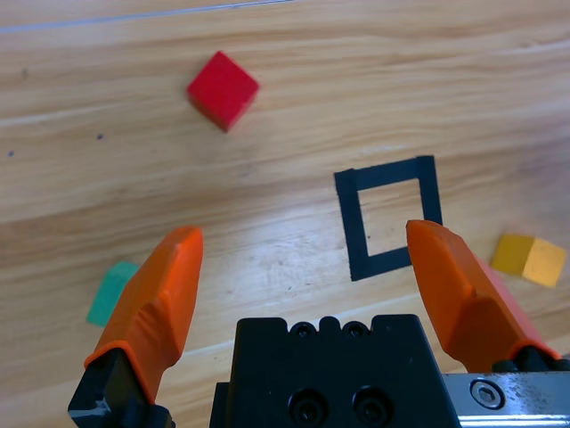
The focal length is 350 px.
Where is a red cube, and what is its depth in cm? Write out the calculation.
Location: (223, 91)
Edge pixels: (199, 72), (245, 110)
Size in the image = √((245 − 199)² + (110 − 72)²) = 60 px
Real size ≈ 4.2 cm
Depth = focal length × real size / size in the image = 350 × 4.2 / 60 = 24.5 cm
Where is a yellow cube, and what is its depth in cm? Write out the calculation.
Location: (529, 258)
Edge pixels: (523, 276), (535, 238)
Size in the image = √((535 − 523)² + (276 − 238)²) = 40 px
Real size ≈ 3.7 cm
Depth = focal length × real size / size in the image = 350 × 3.7 / 40 = 32.4 cm
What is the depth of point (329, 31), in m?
0.309
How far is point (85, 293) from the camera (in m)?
0.288
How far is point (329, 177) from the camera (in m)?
0.319
